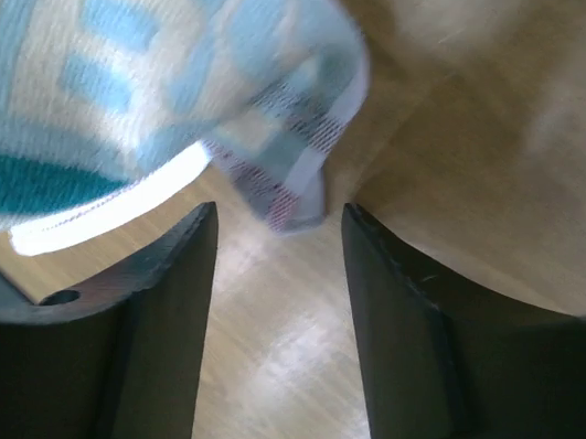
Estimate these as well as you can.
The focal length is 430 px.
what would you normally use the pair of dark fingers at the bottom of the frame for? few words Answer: Gripping and picking up objects
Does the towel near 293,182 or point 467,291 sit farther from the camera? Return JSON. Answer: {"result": "towel near 293,182"}
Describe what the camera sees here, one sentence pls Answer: Two dark gripper fingers are open over a brown wood-look surface, near the corner of a folded cloth patterned in blue, white and teal.
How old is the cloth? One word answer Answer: Unknown
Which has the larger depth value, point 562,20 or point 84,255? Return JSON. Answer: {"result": "point 84,255"}
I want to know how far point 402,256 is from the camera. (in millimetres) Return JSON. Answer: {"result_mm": 98}
